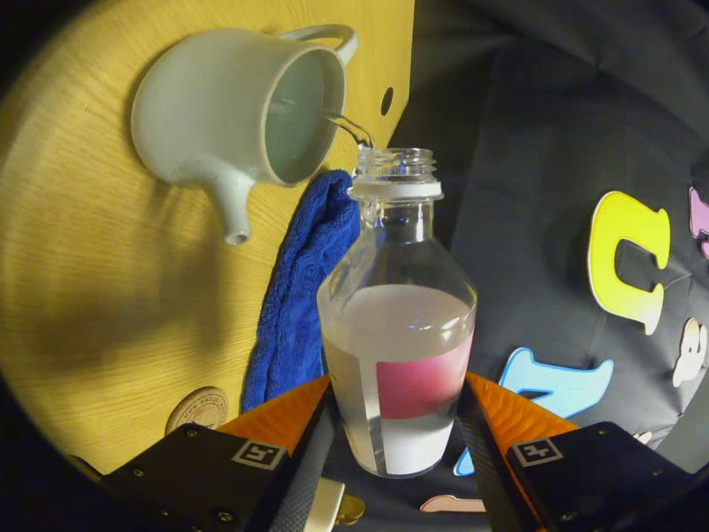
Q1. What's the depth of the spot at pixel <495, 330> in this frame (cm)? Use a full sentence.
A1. The spot at pixel <495, 330> appears at a camera distance of 41.7 centimeters.

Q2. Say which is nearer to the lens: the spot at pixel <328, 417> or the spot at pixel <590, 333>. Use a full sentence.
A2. The nearer to the camera, of the spot at pixel <328, 417> and the spot at pixel <590, 333>, is the spot at pixel <328, 417>.

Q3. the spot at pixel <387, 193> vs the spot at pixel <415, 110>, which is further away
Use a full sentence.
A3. Of the spot at pixel <387, 193> and the spot at pixel <415, 110>, the more distant from the viewpoint is the spot at pixel <415, 110>.

